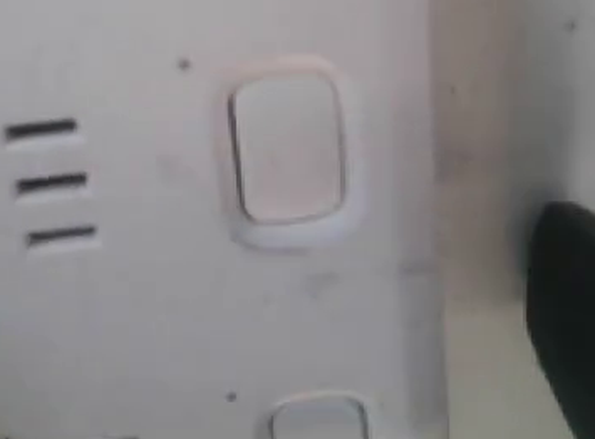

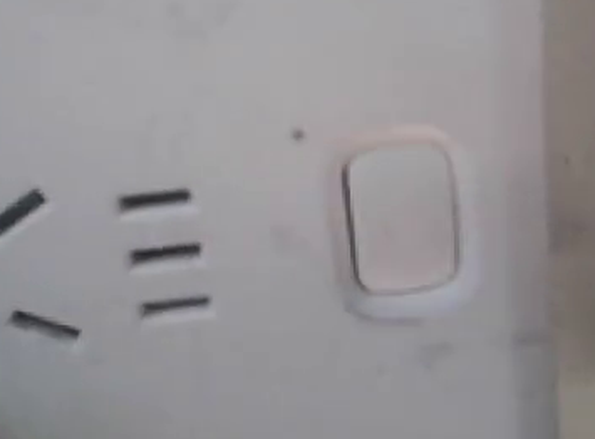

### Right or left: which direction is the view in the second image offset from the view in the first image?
left

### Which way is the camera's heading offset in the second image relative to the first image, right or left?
left

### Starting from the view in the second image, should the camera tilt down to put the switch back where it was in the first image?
yes

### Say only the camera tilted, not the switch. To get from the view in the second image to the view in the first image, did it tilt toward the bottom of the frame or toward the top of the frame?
toward the bottom of the frame

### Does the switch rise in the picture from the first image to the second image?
no

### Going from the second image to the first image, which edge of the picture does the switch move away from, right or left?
right

